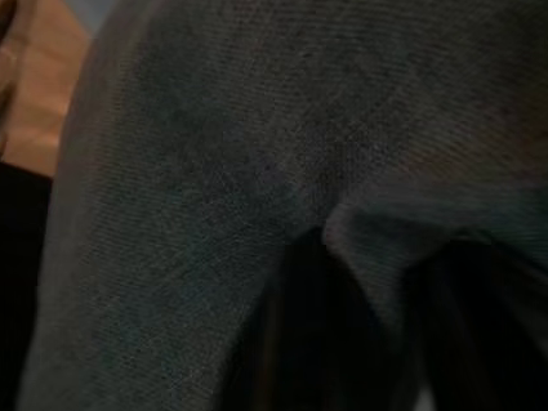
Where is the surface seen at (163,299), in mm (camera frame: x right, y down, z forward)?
(-21, 18, 106)

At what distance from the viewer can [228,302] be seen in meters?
0.104

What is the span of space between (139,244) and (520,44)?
78 millimetres

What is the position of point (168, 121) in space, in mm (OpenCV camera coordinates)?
(-20, -16, 102)

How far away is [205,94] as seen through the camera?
98 mm

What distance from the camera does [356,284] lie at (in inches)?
3.43

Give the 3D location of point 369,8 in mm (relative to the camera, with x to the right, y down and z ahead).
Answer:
(13, -28, 71)

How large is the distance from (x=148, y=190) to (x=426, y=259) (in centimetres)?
5.5

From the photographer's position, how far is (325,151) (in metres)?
0.091

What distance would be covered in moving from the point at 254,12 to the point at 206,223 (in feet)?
0.137

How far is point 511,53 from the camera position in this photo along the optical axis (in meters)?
0.063

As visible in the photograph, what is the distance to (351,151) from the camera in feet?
0.288

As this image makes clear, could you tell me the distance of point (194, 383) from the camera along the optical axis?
0.335 ft

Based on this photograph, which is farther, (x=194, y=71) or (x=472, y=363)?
(x=194, y=71)

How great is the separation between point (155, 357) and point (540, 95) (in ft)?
0.274

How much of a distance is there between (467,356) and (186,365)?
55mm

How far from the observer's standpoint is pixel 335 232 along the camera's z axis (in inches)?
3.54

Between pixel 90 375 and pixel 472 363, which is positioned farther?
pixel 90 375

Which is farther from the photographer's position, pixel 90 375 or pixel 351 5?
pixel 90 375

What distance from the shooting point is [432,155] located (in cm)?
7.8

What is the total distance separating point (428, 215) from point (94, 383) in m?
0.073
